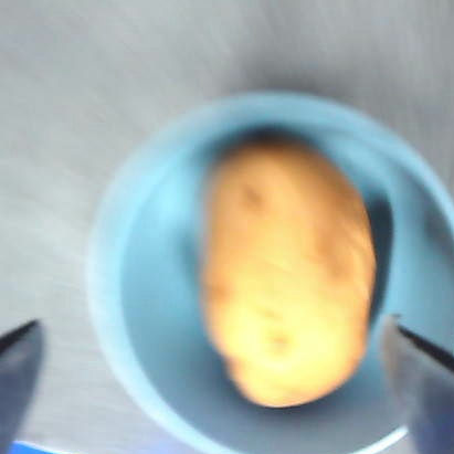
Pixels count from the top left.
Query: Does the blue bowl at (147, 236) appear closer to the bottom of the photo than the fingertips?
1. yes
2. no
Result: 2. no
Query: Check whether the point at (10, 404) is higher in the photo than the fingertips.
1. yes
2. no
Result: 2. no
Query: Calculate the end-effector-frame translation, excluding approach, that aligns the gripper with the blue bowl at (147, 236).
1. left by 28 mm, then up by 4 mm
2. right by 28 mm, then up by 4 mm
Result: 1. left by 28 mm, then up by 4 mm
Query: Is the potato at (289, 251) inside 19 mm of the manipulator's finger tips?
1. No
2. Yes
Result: 1. No
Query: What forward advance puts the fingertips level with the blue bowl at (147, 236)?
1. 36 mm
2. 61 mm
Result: 2. 61 mm
